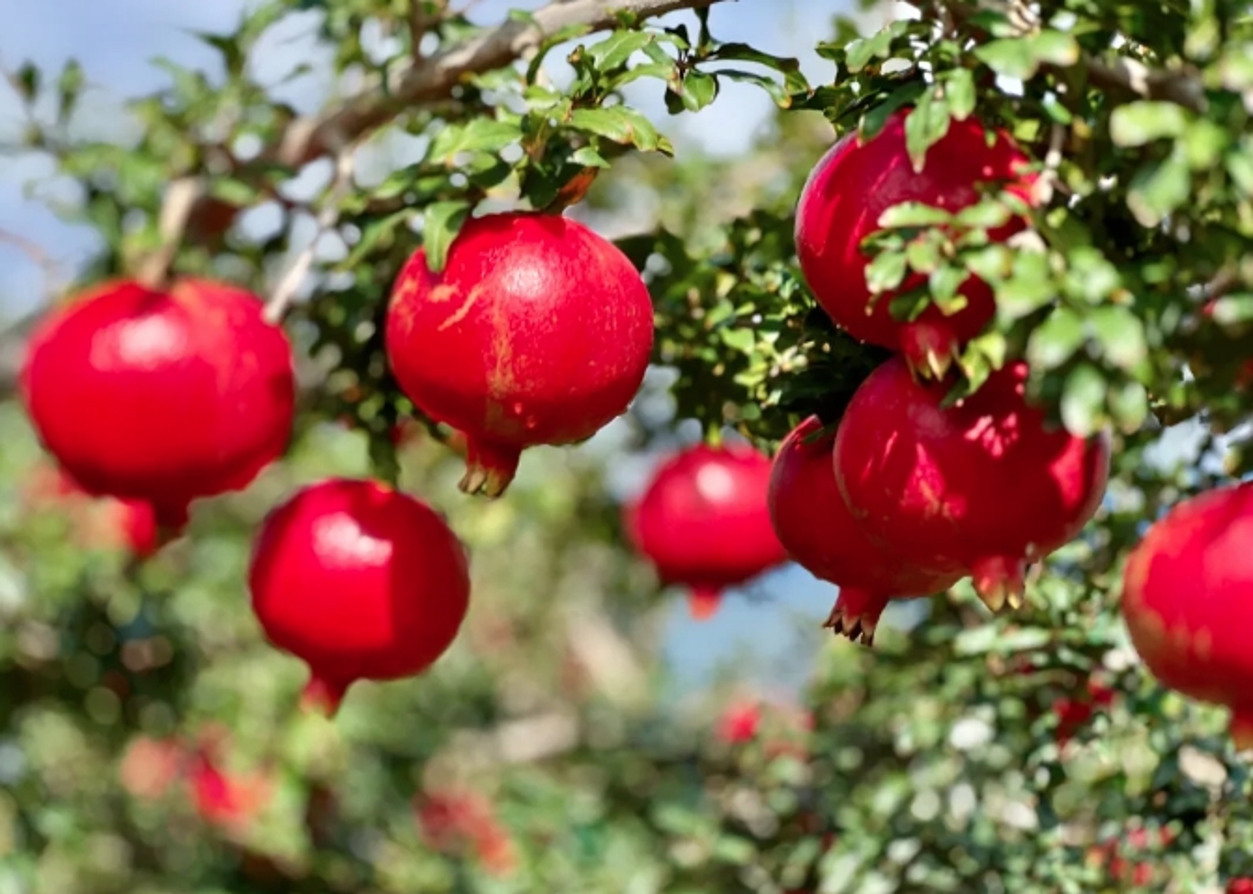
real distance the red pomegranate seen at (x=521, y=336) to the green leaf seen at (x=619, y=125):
7.8cm
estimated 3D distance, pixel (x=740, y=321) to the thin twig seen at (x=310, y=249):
17.7cm
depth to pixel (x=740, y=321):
95.2cm
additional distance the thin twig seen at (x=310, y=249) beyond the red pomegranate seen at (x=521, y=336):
20.7cm
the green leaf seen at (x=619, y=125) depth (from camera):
80.0cm
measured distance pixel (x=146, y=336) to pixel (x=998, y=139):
36.1cm
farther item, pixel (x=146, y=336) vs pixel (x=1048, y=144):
pixel (x=146, y=336)
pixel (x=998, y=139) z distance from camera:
70.7cm
